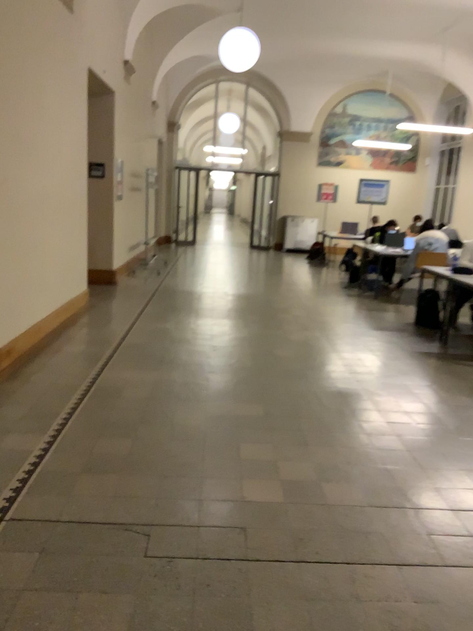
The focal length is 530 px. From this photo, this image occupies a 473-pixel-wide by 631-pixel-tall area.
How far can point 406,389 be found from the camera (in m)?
4.06

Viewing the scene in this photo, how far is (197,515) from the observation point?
230 centimetres

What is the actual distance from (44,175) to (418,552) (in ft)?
12.4

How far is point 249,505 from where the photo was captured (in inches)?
94.4

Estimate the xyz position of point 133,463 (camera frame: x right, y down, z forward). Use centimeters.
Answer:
(-52, 79, 269)

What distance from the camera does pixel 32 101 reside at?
3.93 meters

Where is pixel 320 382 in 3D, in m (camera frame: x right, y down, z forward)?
(0.66, 0.57, 4.09)

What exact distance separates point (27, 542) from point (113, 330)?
305cm

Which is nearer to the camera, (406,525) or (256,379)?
(406,525)

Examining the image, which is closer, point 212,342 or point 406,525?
point 406,525

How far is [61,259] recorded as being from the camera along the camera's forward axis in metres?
4.86

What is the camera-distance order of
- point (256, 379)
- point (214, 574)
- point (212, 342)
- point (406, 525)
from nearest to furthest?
point (214, 574) → point (406, 525) → point (256, 379) → point (212, 342)

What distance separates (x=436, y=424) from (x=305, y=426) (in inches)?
35.1

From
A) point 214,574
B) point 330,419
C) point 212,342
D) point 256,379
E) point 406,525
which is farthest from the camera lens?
point 212,342

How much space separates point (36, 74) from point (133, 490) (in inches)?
127

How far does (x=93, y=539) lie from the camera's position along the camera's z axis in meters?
2.08

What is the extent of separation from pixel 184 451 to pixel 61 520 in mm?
808

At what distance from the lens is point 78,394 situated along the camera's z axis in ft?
11.5

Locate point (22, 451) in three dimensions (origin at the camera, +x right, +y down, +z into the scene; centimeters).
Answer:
(-110, 74, 273)

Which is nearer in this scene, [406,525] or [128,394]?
[406,525]

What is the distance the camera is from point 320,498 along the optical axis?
2496mm

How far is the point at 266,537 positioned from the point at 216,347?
8.68ft

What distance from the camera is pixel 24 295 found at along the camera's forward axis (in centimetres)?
409
